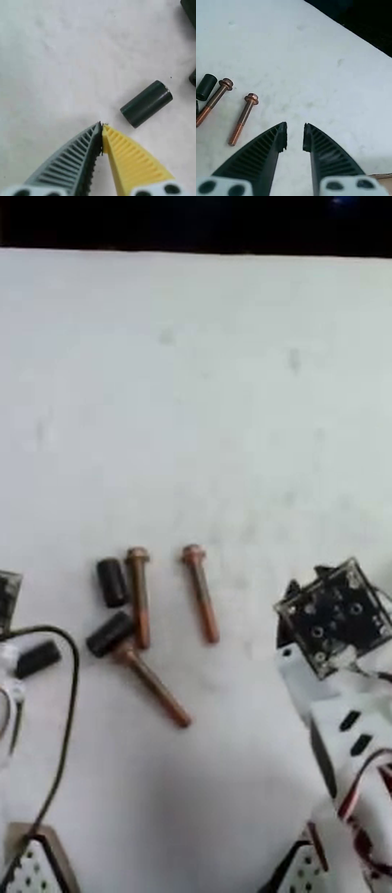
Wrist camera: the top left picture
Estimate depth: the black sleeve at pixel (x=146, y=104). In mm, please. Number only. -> 136
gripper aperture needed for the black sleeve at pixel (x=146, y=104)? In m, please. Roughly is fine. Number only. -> 0.02
